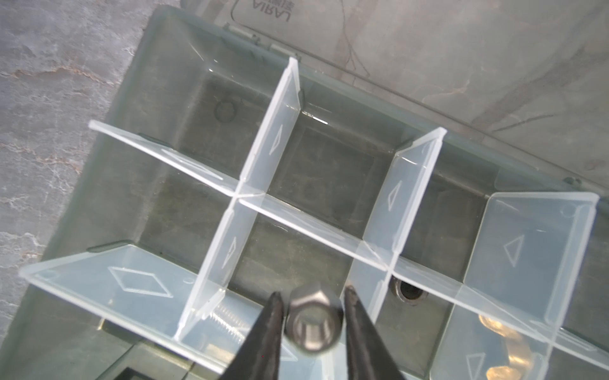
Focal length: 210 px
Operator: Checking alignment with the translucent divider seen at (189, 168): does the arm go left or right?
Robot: left
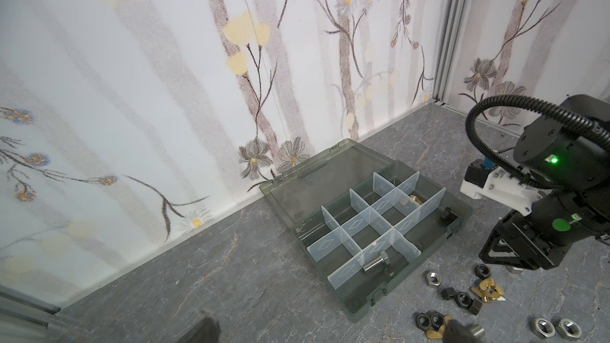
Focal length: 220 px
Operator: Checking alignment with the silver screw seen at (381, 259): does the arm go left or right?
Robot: right
